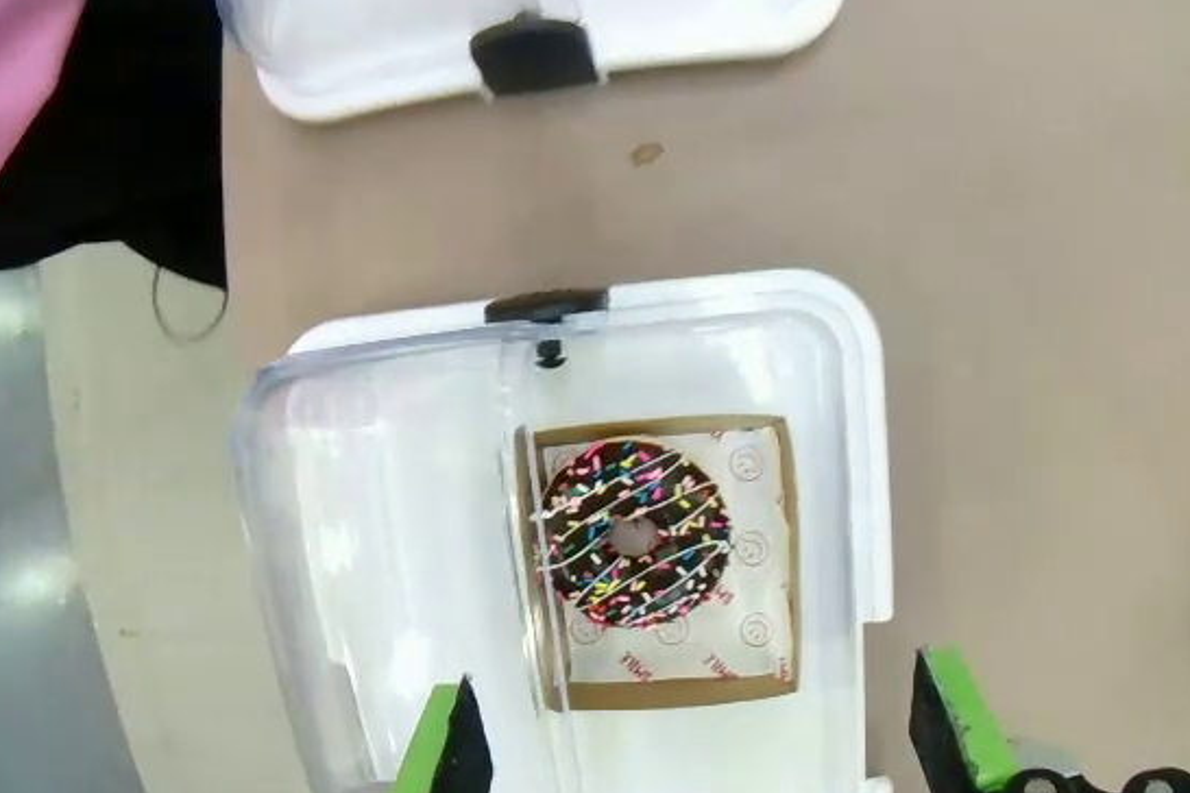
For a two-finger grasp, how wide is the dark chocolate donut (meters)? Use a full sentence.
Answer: The dark chocolate donut has a width of 0.086 metres.
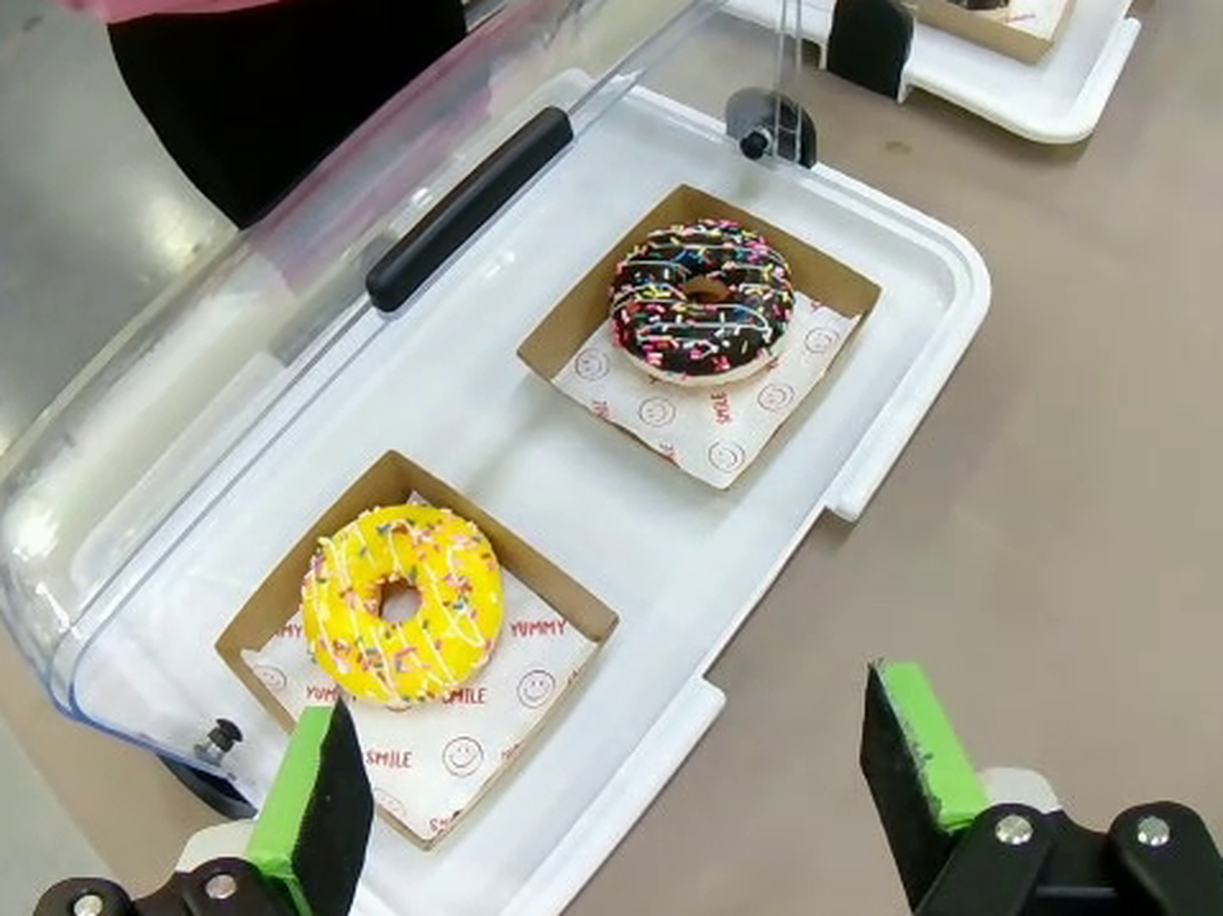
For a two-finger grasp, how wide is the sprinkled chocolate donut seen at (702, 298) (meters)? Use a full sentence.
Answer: The sprinkled chocolate donut seen at (702, 298) has a width of 0.091 metres.
